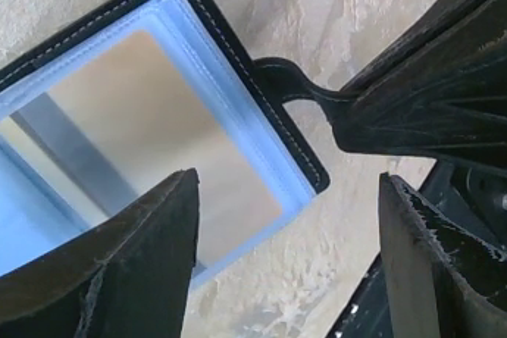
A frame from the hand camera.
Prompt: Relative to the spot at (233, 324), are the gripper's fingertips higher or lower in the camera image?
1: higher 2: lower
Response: 1: higher

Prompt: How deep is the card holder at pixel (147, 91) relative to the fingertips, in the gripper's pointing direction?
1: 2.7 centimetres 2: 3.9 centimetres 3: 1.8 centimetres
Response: 2: 3.9 centimetres

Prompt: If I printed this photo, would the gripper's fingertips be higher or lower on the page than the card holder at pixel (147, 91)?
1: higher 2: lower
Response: 2: lower

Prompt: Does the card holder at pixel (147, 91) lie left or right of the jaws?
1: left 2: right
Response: 1: left

